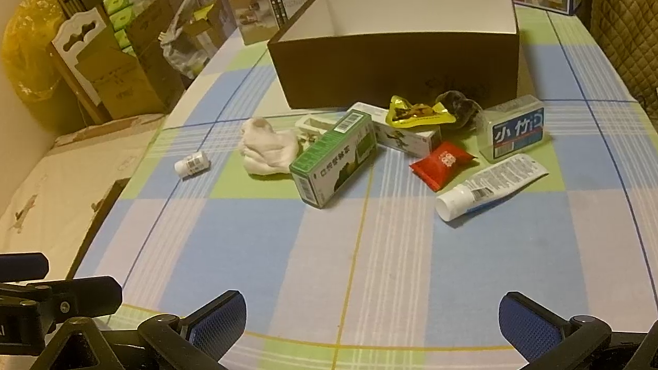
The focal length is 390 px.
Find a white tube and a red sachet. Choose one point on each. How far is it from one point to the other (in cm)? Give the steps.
White tube: at (499, 180), depth ≈ 41.0 cm
Red sachet: at (438, 166), depth ≈ 43.3 cm
Gap in the image plane ≈ 6.6 cm
Depth gap = 43.3 - 41.0 = 2.3 cm
Total distance = √(gap in the image plane² + depth gap²) = √(6.6² + 2.3²) = 7.0 cm
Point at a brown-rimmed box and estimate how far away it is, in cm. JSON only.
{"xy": [368, 41], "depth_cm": 47.1}
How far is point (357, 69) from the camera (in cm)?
50.8
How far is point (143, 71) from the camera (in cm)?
113.8
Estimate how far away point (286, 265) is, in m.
0.40
